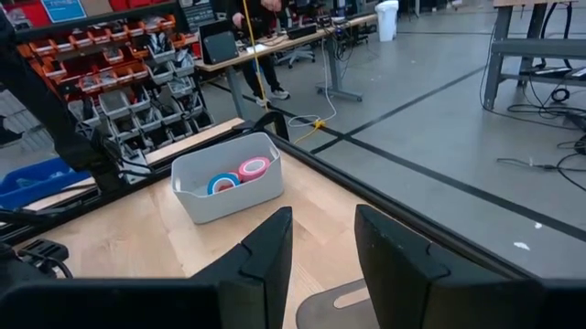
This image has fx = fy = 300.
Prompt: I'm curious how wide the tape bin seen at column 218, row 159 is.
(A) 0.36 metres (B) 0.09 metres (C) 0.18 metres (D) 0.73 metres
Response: C

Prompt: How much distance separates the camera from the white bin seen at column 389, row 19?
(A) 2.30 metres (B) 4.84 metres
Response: B

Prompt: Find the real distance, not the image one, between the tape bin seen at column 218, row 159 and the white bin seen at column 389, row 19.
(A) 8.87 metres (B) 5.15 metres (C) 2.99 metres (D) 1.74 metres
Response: B

